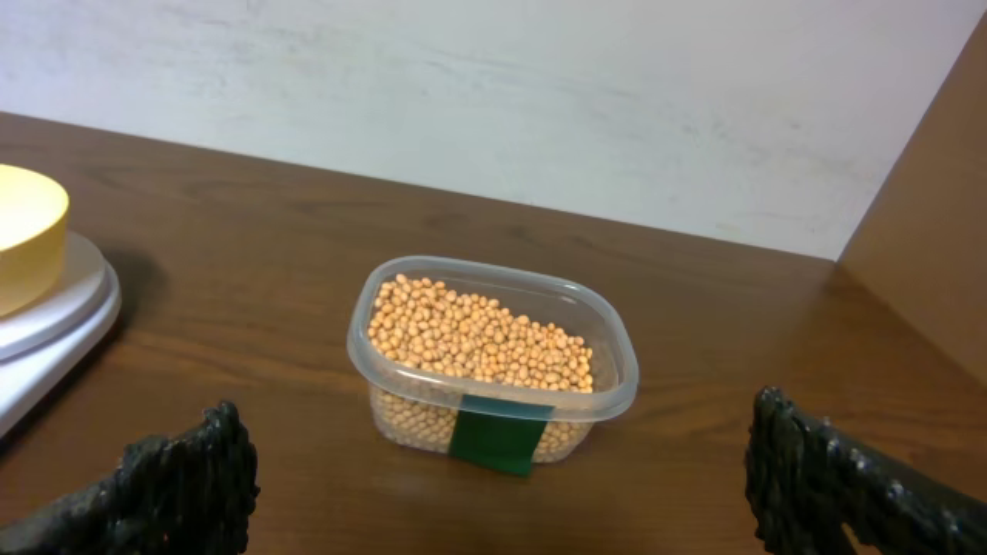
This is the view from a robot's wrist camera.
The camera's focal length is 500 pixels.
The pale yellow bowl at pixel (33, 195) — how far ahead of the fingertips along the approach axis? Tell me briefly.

About 0.204 m.

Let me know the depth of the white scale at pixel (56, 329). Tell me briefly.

Maybe 0.267 m.

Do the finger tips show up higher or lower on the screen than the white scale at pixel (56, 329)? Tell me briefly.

The finger tips are lower in the image.

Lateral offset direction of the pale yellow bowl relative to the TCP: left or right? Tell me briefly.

Easy: left.

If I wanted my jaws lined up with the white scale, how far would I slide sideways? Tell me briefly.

Around 0.234 m left.

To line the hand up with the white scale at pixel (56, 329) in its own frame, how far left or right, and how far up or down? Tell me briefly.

Go 0.234 m left and 0.066 m down.

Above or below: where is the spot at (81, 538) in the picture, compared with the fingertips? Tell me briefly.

The spot at (81, 538) appears below the fingertips in the picture.

